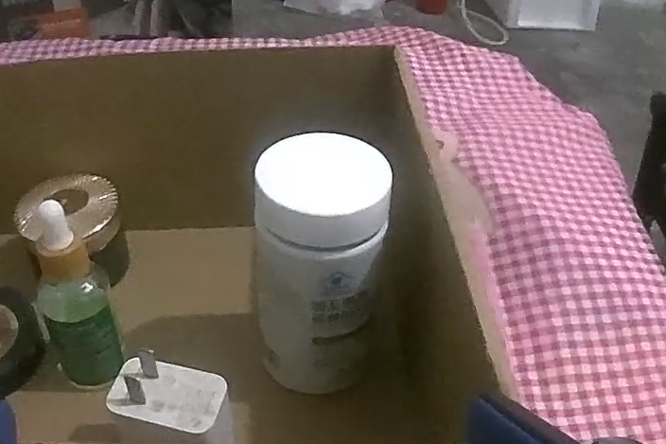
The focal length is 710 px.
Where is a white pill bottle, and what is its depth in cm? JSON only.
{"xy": [323, 268], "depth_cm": 25.0}
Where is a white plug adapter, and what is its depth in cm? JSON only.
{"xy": [169, 396], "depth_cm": 25.1}
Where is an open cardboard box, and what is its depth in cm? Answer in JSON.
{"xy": [136, 88], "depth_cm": 34.2}
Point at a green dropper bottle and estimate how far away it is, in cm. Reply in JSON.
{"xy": [81, 315], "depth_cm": 28.0}
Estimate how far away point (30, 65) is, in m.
0.334
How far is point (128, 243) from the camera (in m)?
0.388
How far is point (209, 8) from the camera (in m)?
1.174
